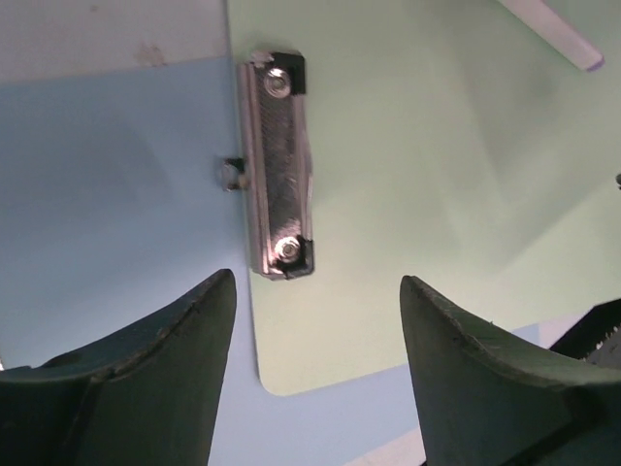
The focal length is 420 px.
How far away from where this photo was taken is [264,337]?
200 millimetres

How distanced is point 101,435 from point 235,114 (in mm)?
141

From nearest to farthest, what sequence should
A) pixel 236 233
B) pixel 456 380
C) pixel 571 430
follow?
pixel 571 430 < pixel 456 380 < pixel 236 233

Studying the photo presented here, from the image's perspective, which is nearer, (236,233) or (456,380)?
(456,380)

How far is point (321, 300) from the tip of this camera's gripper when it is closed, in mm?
61

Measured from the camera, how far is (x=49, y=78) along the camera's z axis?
15.1 cm

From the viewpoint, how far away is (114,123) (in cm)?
16.1

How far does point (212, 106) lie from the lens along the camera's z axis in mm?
173

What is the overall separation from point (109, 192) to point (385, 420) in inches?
7.47

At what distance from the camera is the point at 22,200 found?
0.15 m

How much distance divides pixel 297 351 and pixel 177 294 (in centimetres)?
6.6

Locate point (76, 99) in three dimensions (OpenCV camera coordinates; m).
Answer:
(-0.086, -0.049, 0.155)

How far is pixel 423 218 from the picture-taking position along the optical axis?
0.22 metres

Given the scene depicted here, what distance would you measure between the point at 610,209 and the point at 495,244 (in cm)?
10.7

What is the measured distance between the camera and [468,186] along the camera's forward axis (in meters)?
0.23

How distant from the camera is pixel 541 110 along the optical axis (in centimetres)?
24.1

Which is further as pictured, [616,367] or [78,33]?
[616,367]

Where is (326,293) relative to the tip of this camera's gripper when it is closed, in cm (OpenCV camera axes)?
(0.6, 1.2, 5.9)

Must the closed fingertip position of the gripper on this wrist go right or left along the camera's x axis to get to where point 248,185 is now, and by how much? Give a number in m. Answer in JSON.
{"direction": "left", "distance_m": 0.028}

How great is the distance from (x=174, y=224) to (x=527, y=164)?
20.2 cm

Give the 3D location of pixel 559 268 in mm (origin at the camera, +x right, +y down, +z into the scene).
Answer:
(166, 24, 273)

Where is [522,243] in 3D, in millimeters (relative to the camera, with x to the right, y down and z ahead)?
(132, 6, 255)

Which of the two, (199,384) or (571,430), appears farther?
(199,384)

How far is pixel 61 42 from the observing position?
0.15 metres

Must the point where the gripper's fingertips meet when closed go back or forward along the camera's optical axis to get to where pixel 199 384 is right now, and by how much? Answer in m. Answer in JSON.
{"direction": "back", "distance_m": 0.043}

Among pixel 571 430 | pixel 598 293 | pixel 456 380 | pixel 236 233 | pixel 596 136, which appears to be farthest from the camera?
pixel 598 293

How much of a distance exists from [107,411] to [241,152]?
13.3 centimetres
